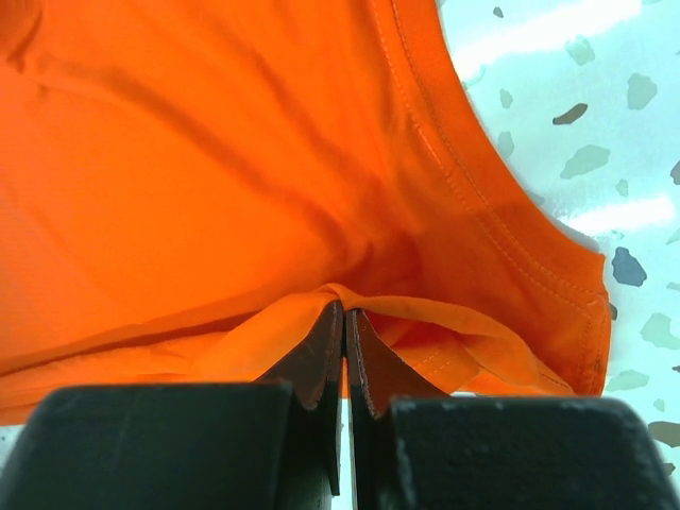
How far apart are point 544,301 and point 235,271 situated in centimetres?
18.5

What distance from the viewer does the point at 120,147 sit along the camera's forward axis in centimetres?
26.7

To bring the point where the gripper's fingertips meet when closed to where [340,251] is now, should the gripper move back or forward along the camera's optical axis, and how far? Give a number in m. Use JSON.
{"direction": "forward", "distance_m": 0.093}

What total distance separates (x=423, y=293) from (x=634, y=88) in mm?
135

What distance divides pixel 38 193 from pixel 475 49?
31.7cm

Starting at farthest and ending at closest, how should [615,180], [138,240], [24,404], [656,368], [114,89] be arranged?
[24,404] > [138,240] > [114,89] > [656,368] > [615,180]

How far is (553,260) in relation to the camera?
0.20 meters

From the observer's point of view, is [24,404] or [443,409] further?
[24,404]

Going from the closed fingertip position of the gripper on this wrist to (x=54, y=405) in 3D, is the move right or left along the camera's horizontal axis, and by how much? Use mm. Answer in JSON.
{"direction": "left", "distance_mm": 22}

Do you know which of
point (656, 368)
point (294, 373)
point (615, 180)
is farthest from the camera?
point (656, 368)

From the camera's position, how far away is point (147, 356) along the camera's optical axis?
32.6cm

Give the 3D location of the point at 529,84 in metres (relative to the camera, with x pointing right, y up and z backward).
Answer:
(0.080, 0.078, -0.183)

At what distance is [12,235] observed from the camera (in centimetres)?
33.8

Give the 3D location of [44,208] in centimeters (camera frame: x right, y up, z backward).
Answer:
(-23.1, 4.0, -31.3)

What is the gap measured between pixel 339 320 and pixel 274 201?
0.14 m

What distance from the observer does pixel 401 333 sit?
0.21 metres

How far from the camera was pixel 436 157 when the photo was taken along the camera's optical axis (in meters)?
0.20

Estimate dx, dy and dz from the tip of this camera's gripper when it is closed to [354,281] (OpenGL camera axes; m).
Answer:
(0.005, 0.006, -0.099)

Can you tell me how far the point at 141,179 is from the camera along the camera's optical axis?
27.1cm

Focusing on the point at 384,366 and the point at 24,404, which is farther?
the point at 24,404

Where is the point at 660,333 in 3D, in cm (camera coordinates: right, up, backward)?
(15.4, -3.5, -20.4)

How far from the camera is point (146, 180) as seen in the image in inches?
10.63

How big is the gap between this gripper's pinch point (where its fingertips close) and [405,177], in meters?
0.09

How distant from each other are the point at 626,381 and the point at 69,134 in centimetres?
37.1

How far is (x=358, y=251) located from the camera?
0.786 feet

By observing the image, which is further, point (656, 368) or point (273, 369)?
point (656, 368)

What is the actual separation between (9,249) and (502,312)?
38.9 centimetres
